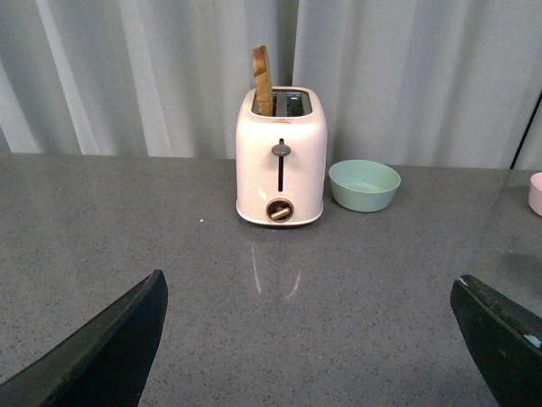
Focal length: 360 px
Please tell me whether the surface at (373,374) or the surface at (329,322) is farther from the camera.
A) the surface at (329,322) B) the surface at (373,374)
A)
Between the surface at (152,84) and the surface at (144,154), what's closest to the camera?
A) the surface at (152,84) B) the surface at (144,154)
A)
Depth of the surface at (110,184) from the viewer?
A) 145 centimetres B) 67 centimetres
B)
Along the viewing direction, how far away is the surface at (115,69)?
A) 70 centimetres B) 111 centimetres
A)
From this vantage point, how far off is the surface at (370,145)?
A) 73 centimetres B) 125 centimetres C) 43 centimetres
A)
how far the surface at (370,145) from the surface at (373,374)
A) 49 centimetres B) 78 centimetres
A)
